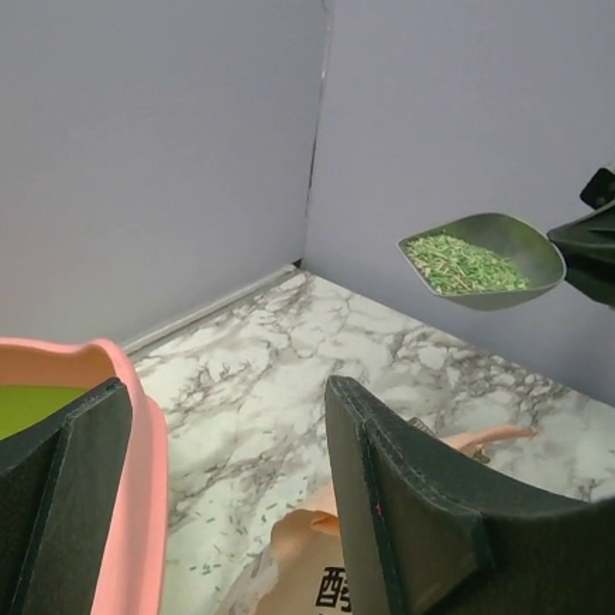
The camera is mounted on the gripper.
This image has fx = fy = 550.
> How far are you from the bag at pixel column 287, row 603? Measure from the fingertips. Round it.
15 centimeters
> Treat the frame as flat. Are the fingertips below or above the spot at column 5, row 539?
above
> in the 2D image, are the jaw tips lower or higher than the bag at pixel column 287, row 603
higher
